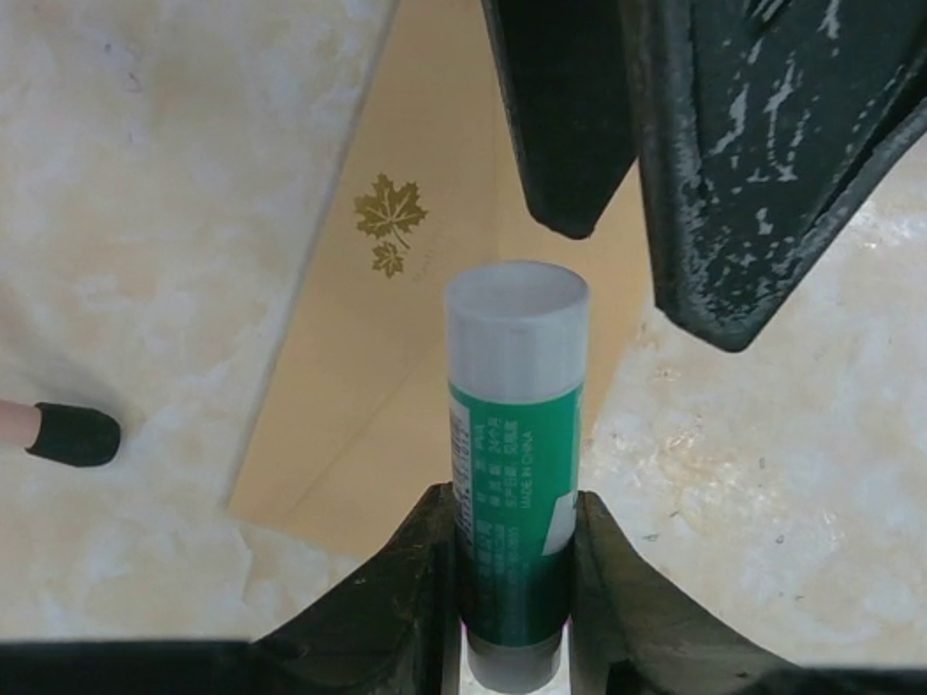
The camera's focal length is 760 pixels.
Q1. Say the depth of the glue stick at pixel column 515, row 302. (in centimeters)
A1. It's 9.7 cm away.

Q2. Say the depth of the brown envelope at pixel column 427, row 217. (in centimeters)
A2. It's 25.6 cm away.

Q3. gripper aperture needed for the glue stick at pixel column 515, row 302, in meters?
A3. It measures about 0.018 m.

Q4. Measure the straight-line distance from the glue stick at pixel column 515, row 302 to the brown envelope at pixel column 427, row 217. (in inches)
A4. Around 6.7 in.

